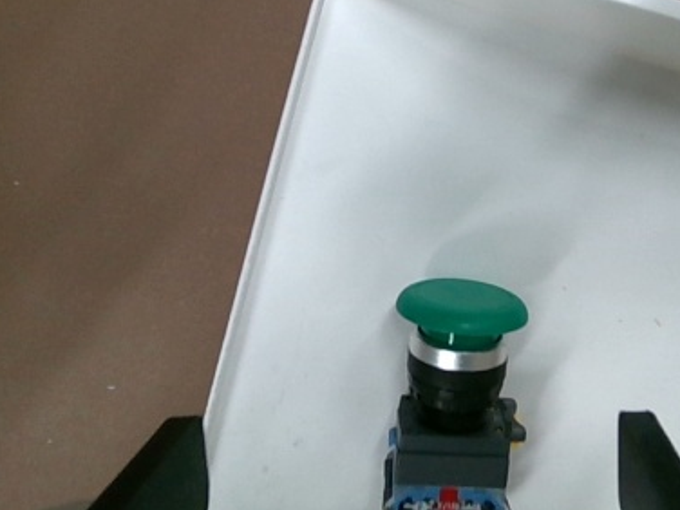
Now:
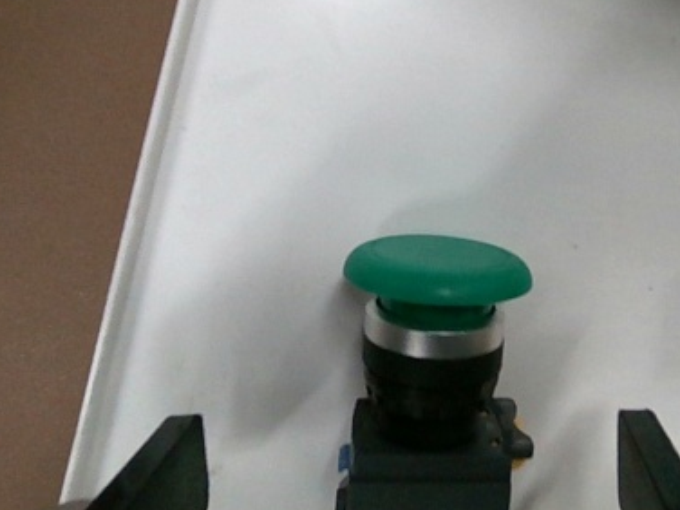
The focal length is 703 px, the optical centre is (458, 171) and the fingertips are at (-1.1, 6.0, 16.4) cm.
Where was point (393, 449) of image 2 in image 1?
[427, 432]
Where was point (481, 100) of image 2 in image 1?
[497, 179]
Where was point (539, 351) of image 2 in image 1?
[534, 364]
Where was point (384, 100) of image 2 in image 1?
[425, 178]
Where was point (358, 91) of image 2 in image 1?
[407, 171]
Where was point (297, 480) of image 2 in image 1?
[358, 451]
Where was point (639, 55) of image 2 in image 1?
[616, 148]
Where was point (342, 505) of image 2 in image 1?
[389, 469]
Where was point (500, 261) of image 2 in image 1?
[506, 303]
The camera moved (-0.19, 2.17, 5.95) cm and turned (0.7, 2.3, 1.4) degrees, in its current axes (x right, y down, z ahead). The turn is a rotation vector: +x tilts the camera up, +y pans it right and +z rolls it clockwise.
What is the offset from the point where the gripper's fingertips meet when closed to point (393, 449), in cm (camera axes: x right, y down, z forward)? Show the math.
Match in image 1: (427, 432)
Lens distortion: small
Without the rotation = (427, 432) rotated by (-0.7, -2.3, -1.4) degrees = (405, 443)
Parallax in x = 405 − 393 = 12 px
Pixels from centre = 405 − 458 = -53 px
Depth = (focal length × move right − pixels from centre × move ahead) / parallax = (703 × (-0.19) − (-53) × 5.95) / 12 = (-133.57 − (-315.35)) / 12 = 181.78 / 12 = 15.1 cm
Right of the camera = (x − centre x) × depth / focal length = (393 − 458) × 15.1 / 703 = -1.4 cm
Down from the camera = (y − centre y) × depth / focal length = (449 − 171) × 15.1 / 703 = 6.0 cm
From the fingertips = (right, down, depth) − fingertips = (-1.4, 6.0, 15.1) − (-1.1, 6.0, 16.4) = (-0.3, 0.0, -1.3) cm
If I closed now, would that point be between the fingertips? yes
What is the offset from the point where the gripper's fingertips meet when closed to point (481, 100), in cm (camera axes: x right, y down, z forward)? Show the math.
Match in image 1: (497, 179)
Lens distortion: small
Without the rotation = (497, 179) rotated by (-0.7, -2.3, -1.4) degrees = (469, 187)
Parallax in y = 187 − 100 = 87 px
Pixels from centre = 187 − 171 = 16 px
Depth = (focal length × move down − pixels from centre × move ahead) / parallax = (703 × 2.17 − 16 × 5.95) / 87 = (1525.51 − 95.2) / 87 = 1430.31 / 87 = 16.4 cm
Right of the camera = (x − centre x) × depth / focal length = (481 − 458) × 16.4 / 703 = 0.5 cm
Down from the camera = (y − centre y) × depth / focal length = (100 − 171) × 16.4 / 703 = -1.7 cm
From the fingertips = (right, down, depth) − fingertips = (0.5, -1.7, 16.4) − (-1.1, 6.0, 16.4) = (1.6, -7.7, 0.0) cm
If I closed now, would that point be between the fingertips? no
